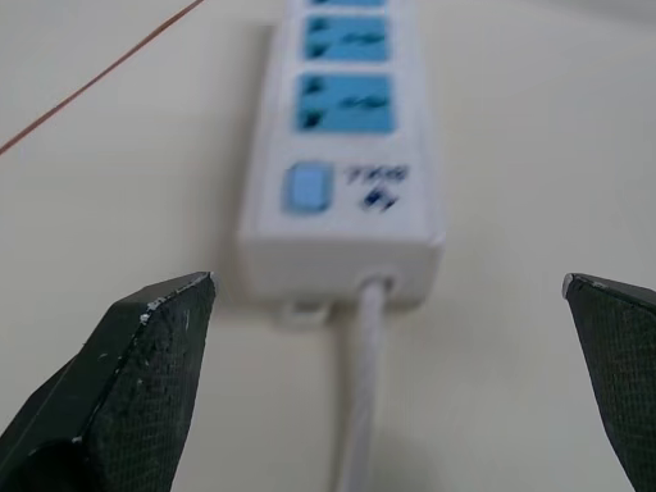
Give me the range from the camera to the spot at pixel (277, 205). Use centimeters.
13.6 centimeters

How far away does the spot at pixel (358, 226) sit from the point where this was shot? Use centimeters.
13.1 centimeters

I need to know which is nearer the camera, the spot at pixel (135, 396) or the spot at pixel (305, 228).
the spot at pixel (135, 396)

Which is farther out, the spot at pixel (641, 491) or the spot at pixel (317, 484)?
the spot at pixel (317, 484)

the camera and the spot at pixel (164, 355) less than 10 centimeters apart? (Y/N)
Y

